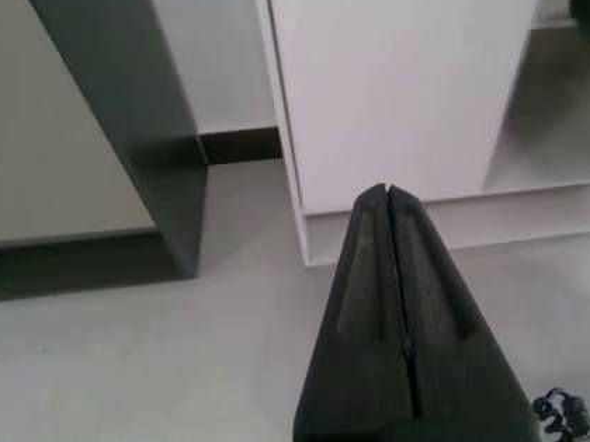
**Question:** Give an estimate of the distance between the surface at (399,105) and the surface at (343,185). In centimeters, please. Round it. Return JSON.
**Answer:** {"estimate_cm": 13}

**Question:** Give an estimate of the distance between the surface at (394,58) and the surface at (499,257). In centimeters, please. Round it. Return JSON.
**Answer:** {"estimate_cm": 38}

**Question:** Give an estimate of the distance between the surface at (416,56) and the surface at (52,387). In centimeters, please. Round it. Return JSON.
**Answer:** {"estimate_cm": 60}

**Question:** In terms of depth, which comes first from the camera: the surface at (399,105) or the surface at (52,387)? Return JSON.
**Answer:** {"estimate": "surface at (399,105)"}

